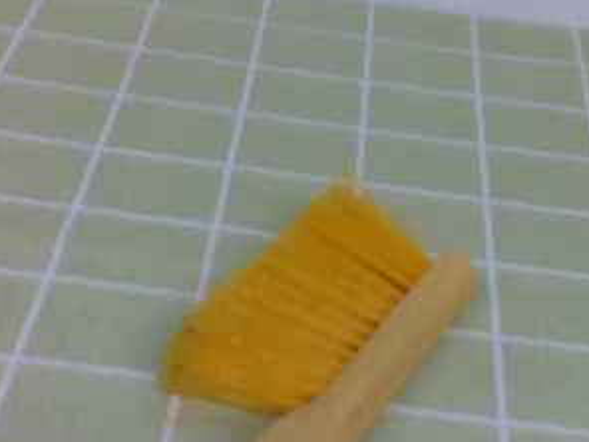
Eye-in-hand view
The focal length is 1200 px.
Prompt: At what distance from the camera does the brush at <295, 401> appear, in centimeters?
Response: 35.0

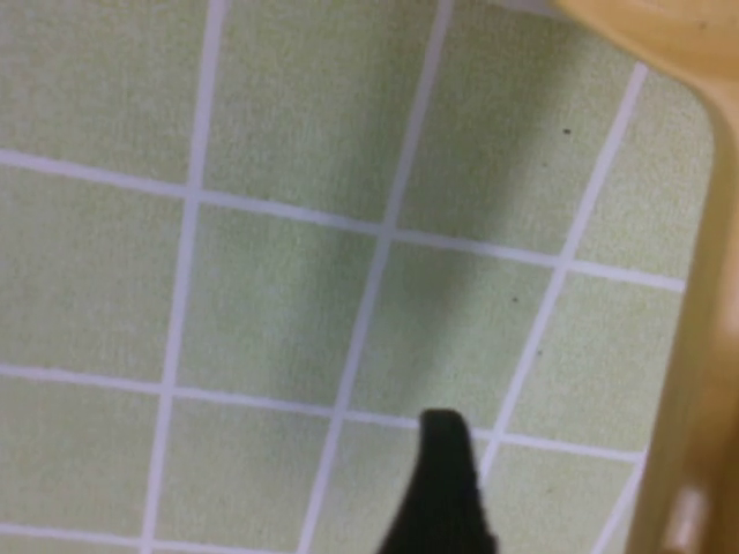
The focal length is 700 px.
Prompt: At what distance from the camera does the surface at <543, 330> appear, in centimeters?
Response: 14.7

